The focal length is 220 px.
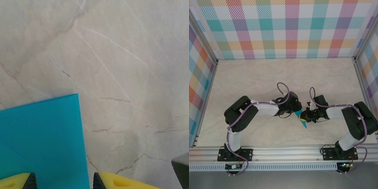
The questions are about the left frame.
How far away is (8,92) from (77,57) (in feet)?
0.12

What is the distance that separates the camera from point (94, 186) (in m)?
0.09

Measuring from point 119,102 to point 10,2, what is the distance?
7.5 cm

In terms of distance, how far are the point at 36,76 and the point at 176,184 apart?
137mm

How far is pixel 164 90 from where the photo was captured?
0.517 ft

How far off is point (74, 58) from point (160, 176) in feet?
0.34

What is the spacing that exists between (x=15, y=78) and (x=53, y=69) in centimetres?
1.9

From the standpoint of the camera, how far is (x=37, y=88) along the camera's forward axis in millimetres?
93

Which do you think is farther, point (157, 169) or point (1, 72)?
point (157, 169)

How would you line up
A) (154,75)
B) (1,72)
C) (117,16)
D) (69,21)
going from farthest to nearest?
(154,75) > (117,16) > (69,21) > (1,72)

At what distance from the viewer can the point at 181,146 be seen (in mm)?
176

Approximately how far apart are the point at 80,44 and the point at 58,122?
3.9cm

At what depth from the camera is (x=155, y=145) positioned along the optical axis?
0.500 ft

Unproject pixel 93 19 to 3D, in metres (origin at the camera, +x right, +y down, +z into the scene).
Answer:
(-0.001, -0.037, 0.114)

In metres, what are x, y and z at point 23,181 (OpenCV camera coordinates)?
(-0.025, 0.031, 0.076)

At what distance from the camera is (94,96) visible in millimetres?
115

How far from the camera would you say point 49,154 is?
0.10 metres

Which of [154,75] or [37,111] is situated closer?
[37,111]

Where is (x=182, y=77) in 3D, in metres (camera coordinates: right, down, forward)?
(0.064, -0.012, 0.174)

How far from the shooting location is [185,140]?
0.18m

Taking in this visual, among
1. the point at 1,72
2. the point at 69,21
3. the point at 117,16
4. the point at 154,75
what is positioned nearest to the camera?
the point at 1,72

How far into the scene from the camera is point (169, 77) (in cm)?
16.2

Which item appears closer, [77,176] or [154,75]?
[77,176]
